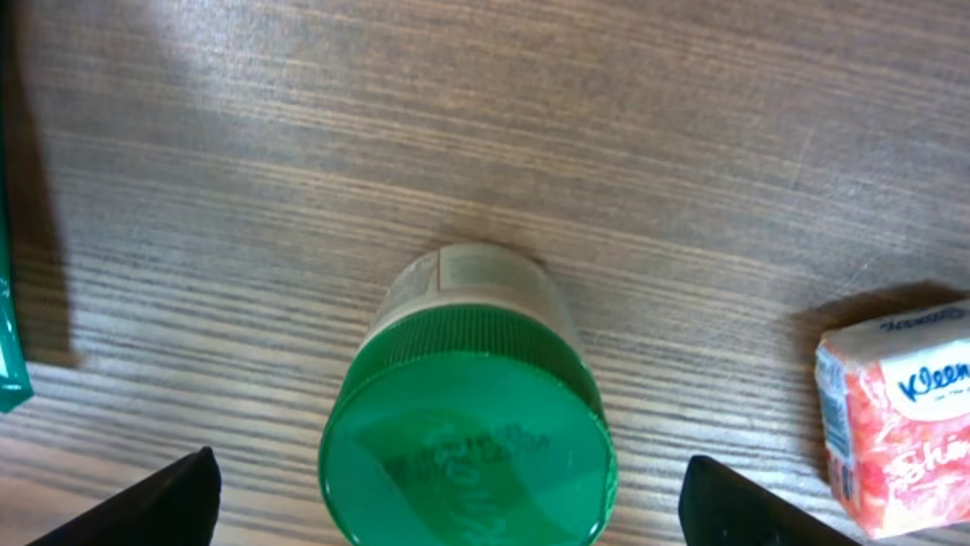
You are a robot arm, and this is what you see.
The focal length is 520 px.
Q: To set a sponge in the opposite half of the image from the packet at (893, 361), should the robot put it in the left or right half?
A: left
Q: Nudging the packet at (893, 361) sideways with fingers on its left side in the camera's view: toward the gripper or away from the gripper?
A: away from the gripper
